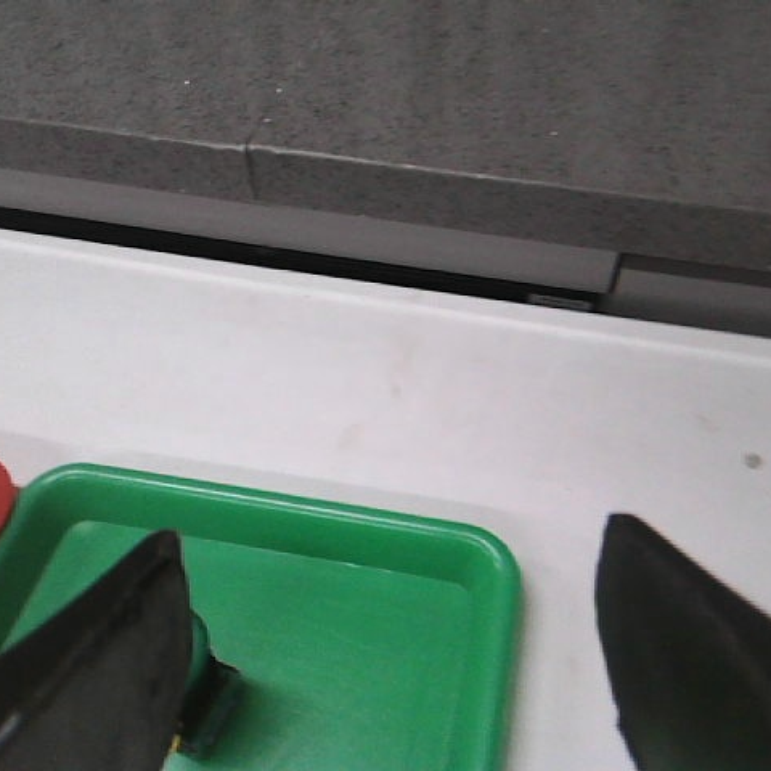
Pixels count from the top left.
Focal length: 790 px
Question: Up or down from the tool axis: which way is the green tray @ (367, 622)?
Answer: down

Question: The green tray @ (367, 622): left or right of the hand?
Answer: left

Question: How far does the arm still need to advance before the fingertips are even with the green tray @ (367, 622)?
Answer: 21.1 centimeters

